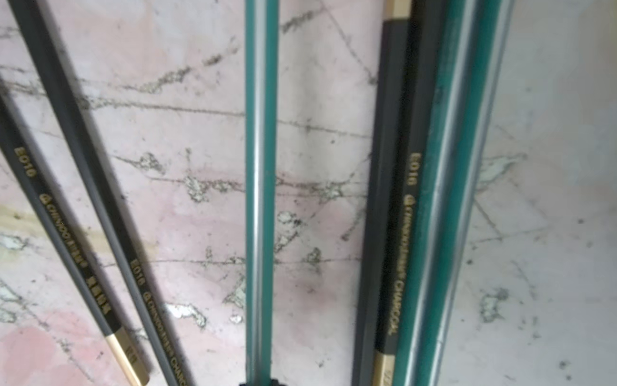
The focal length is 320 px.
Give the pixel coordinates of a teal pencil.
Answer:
(258,140)

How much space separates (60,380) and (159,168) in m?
0.094

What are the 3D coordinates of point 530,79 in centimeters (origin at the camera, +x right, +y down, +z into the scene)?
(6.2, -3.0, 10.8)

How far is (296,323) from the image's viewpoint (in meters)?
0.116

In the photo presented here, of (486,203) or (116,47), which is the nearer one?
(116,47)

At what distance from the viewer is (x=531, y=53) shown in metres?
0.106

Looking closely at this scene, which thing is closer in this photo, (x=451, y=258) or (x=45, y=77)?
(x=45, y=77)

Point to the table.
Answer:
[593,238]

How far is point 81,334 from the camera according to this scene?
10.7cm

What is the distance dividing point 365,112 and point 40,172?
0.104 metres

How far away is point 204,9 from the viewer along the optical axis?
9.1cm

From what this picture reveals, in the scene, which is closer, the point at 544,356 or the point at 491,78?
the point at 491,78

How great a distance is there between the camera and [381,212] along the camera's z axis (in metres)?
0.104

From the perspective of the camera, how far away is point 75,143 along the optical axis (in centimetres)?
8.8

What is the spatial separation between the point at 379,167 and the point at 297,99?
0.031 meters

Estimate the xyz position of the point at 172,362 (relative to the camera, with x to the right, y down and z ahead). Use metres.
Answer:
(-0.050, 0.059, 0.108)

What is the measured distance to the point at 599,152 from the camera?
11.6 cm

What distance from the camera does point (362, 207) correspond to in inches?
4.30

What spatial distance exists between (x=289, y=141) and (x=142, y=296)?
69mm
